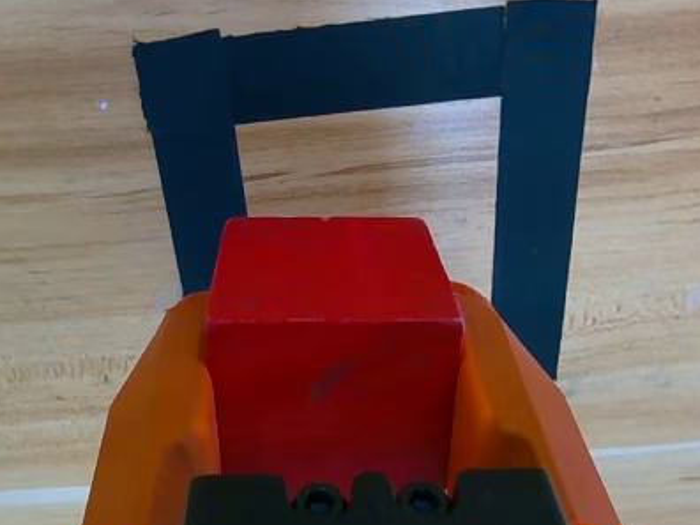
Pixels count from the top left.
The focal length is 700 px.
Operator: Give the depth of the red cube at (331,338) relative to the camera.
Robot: approx. 10.8 centimetres
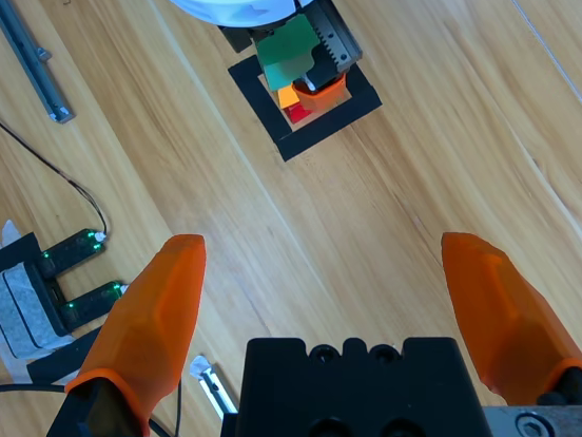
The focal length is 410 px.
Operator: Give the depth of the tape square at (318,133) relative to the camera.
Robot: approx. 37.2 centimetres
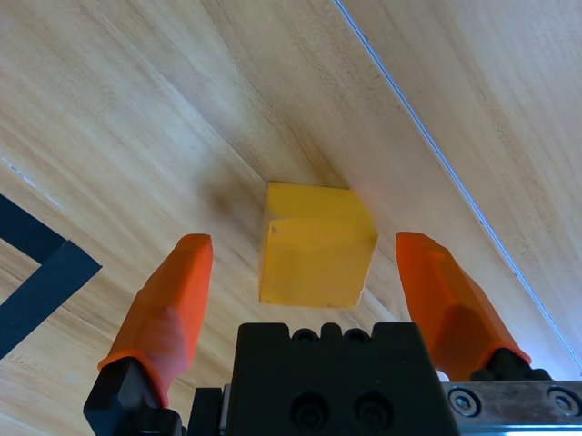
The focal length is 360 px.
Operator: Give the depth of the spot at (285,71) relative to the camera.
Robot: approx. 13.7 centimetres
